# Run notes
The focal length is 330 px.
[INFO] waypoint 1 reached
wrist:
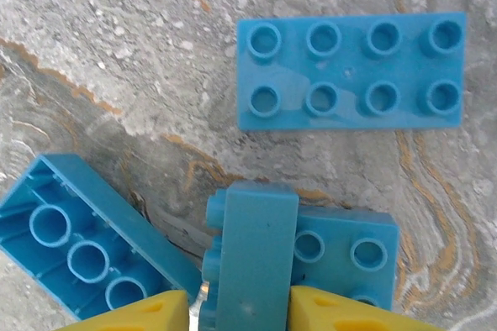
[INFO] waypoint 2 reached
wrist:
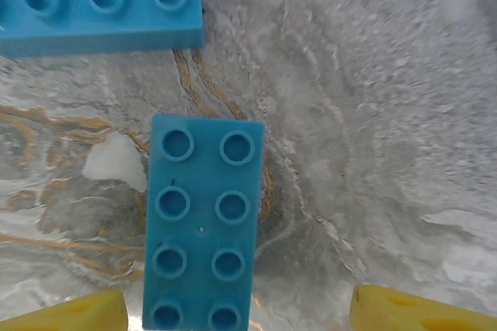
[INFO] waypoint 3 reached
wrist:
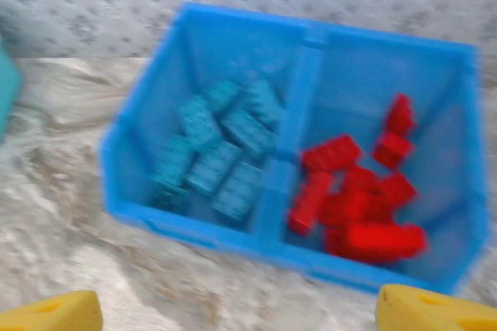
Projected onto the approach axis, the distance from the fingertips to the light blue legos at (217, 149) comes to 284mm.
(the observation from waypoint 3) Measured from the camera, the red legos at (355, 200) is 315mm away.
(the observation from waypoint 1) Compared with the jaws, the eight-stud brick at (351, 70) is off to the right.
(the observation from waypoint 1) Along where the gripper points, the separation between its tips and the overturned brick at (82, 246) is 12mm.
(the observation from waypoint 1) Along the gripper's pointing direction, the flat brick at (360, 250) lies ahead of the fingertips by 9mm.
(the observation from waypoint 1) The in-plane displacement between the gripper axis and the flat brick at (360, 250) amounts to 36mm right and 12mm up.
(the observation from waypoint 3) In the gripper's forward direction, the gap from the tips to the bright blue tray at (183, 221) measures 185mm.
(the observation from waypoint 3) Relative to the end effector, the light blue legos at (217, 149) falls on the left.
